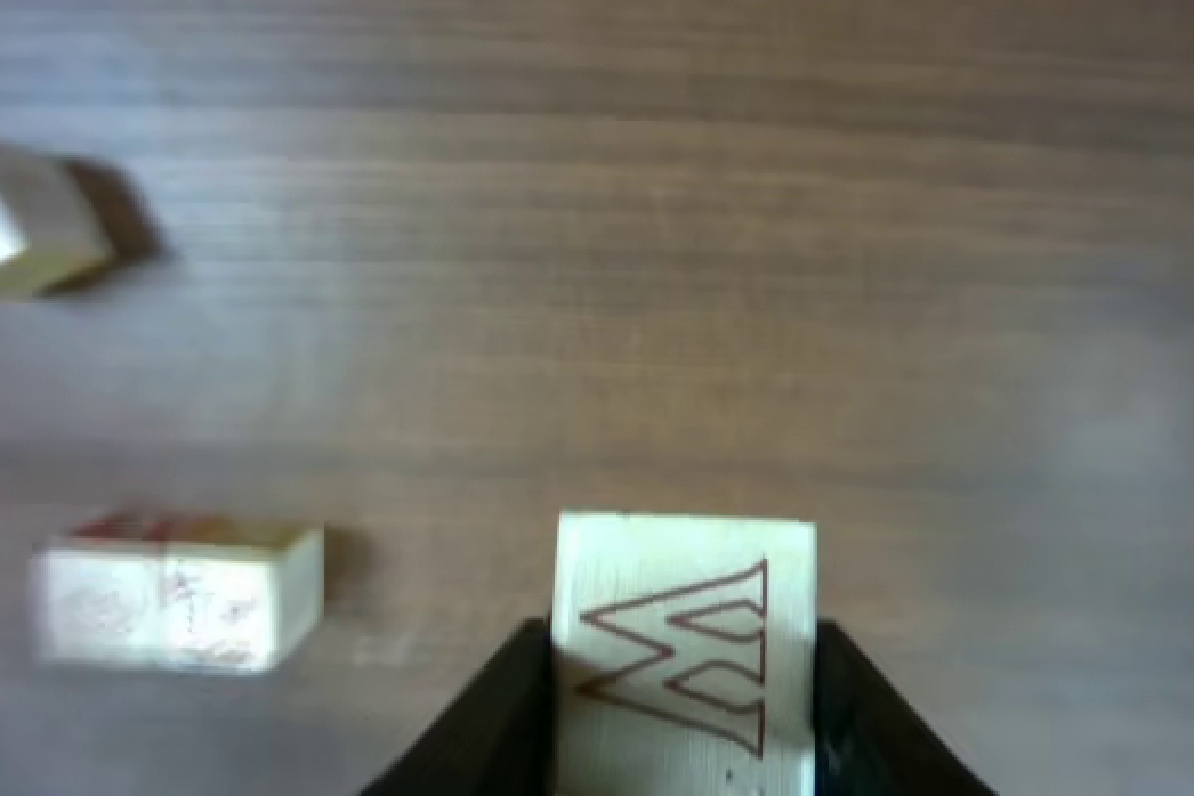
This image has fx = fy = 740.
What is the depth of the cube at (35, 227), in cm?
19.0
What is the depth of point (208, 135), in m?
0.199
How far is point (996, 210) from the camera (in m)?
0.209
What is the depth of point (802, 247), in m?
0.209
